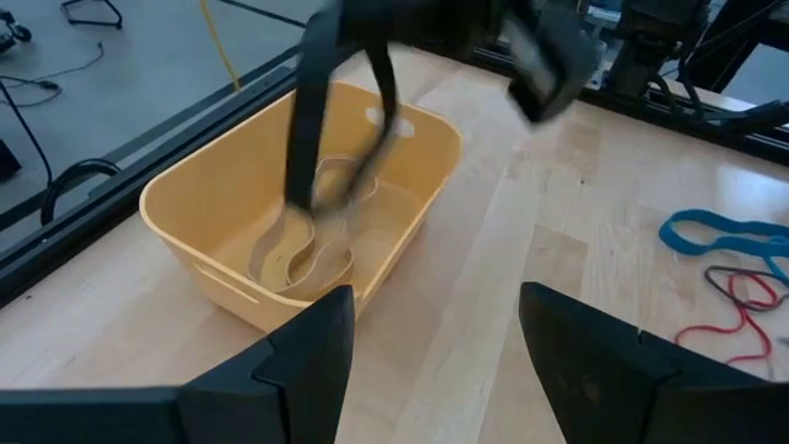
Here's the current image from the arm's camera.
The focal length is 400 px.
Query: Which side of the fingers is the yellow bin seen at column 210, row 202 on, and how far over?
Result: Left: 14.1 cm
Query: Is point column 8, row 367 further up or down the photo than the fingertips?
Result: Down
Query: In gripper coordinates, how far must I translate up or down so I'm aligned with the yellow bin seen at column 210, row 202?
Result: Down: 2.4 cm
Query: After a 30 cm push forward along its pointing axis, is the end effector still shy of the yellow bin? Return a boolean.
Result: False
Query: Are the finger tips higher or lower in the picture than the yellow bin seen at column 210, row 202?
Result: Lower
